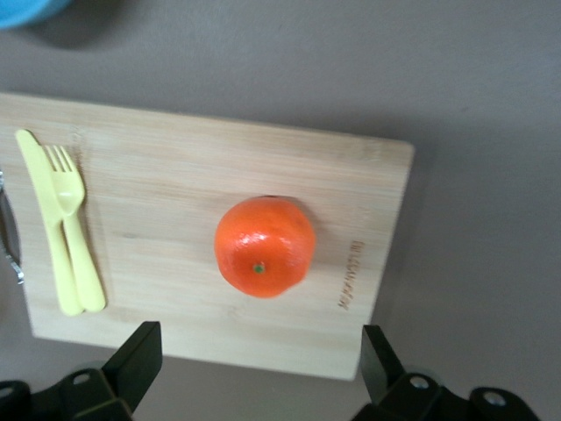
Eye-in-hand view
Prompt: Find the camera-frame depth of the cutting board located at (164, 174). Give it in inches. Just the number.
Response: 10.7

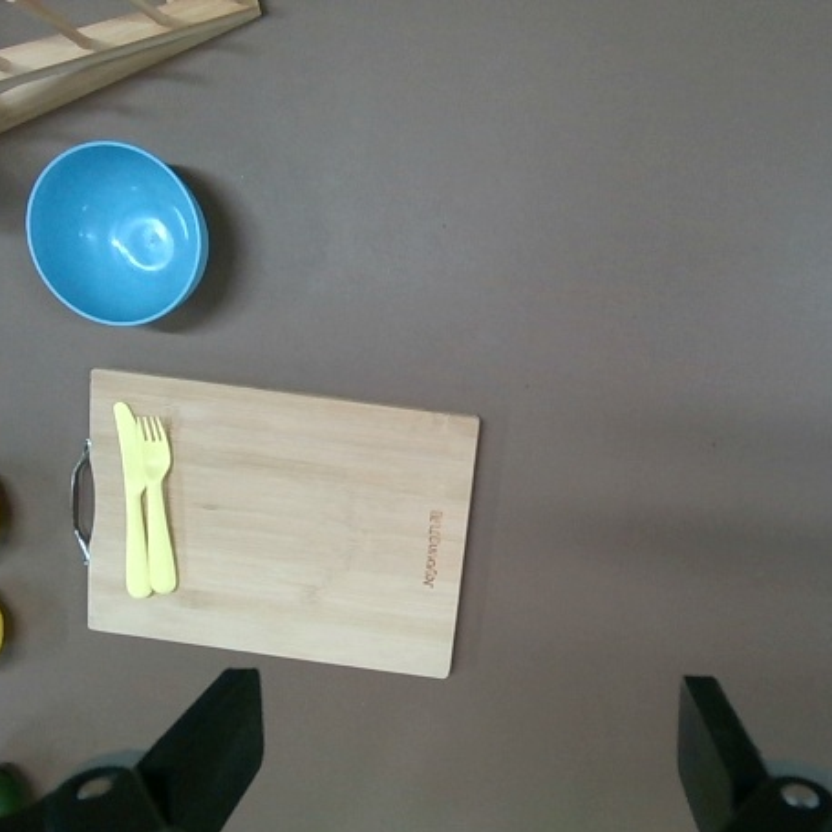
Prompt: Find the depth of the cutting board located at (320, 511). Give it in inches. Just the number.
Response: 24.0

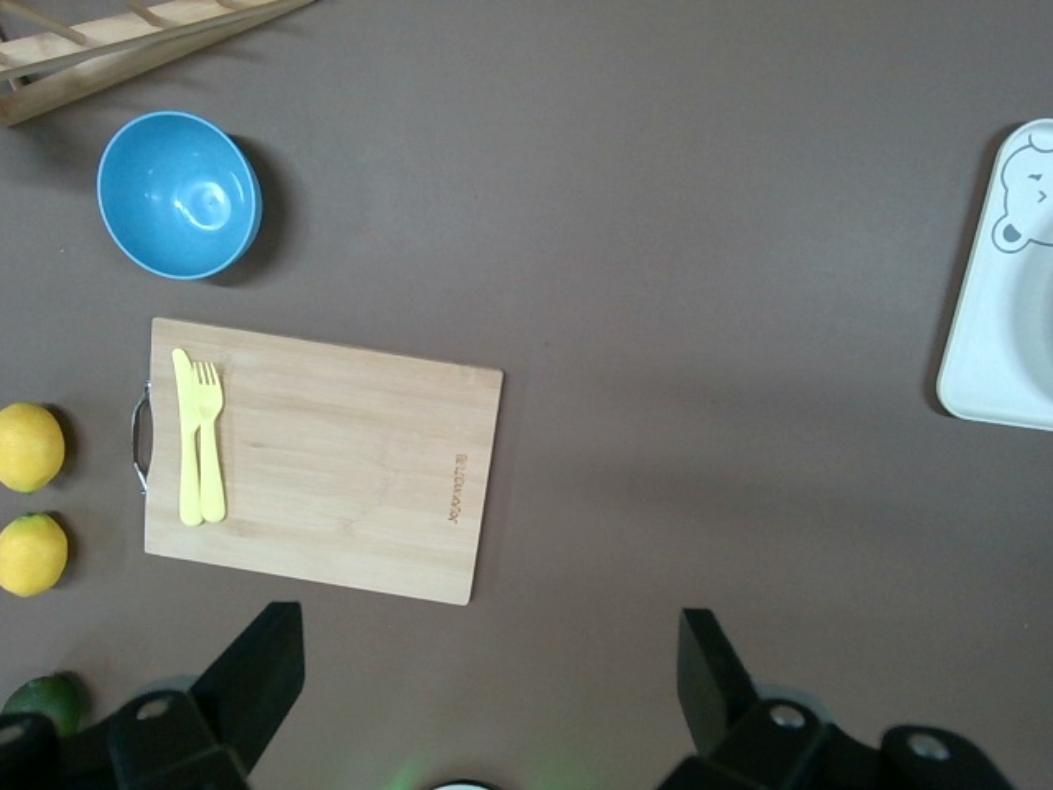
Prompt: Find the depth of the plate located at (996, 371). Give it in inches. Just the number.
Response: 23.0

